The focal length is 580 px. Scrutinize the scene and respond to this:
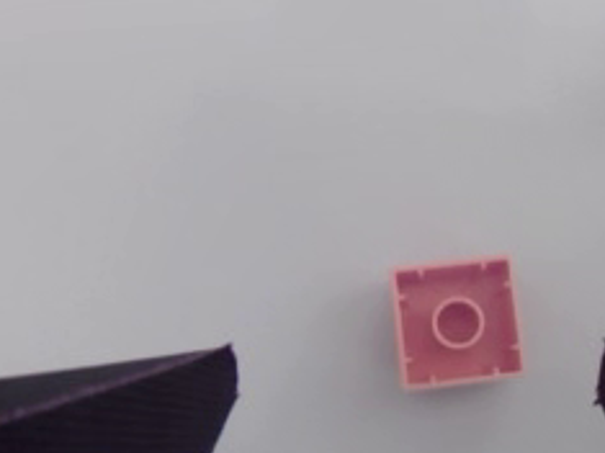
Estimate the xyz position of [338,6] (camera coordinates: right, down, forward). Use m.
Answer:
(0.011, -0.076, 0.192)

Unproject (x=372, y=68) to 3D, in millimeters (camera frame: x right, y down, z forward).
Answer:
(22, -52, 184)

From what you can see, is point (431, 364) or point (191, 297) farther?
point (191, 297)

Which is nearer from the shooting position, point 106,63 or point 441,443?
point 441,443

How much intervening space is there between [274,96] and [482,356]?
0.346ft

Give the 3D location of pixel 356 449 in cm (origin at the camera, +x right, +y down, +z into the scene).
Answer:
(1.4, 6.5, 16.1)

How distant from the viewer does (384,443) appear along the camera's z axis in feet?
0.52

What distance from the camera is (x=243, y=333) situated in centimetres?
17.5

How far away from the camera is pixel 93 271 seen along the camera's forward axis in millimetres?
190

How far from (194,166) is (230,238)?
2.8 cm

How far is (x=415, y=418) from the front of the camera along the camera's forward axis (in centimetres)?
15.9

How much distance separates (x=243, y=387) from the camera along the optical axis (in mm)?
172

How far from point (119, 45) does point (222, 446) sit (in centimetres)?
14.7

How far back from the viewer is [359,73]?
0.18 m

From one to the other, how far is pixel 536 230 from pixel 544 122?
0.04 m

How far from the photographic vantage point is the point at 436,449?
15.6cm

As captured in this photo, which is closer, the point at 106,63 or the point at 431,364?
the point at 431,364

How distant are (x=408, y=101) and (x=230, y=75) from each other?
0.06 metres

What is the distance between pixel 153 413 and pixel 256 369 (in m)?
0.09

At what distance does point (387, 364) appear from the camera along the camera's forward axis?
0.16 metres

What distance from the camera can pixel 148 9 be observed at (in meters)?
0.21

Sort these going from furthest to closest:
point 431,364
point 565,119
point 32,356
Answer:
point 32,356 > point 565,119 > point 431,364

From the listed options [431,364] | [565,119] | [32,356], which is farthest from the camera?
[32,356]
